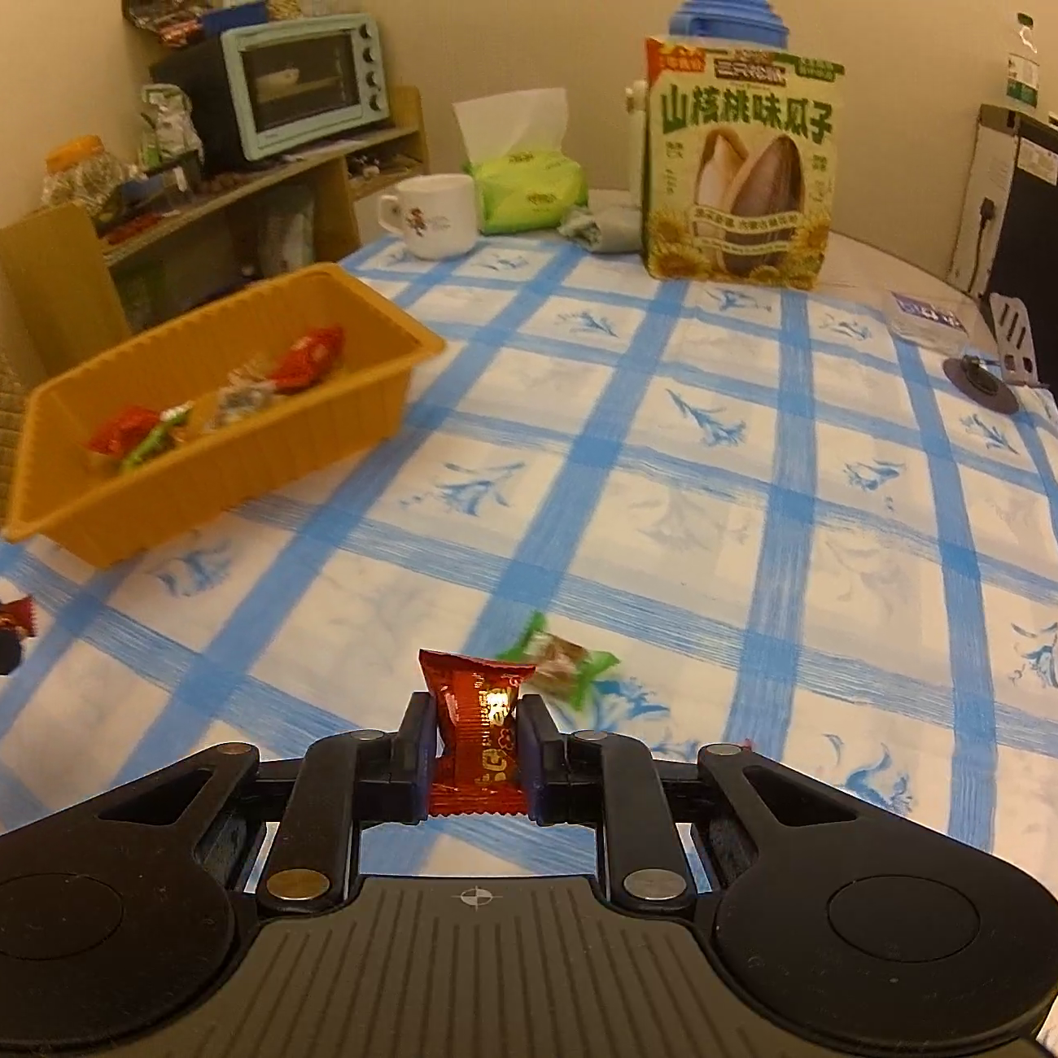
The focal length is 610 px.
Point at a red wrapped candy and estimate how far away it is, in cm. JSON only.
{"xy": [478, 725], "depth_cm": 13.1}
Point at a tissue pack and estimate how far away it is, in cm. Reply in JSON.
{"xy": [526, 192], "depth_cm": 60.3}
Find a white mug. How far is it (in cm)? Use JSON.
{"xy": [433, 212], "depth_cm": 54.6}
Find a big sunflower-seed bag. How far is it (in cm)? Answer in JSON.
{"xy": [738, 163], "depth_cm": 42.5}
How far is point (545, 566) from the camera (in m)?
0.298
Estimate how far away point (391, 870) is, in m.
0.206
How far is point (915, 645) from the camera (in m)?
0.244
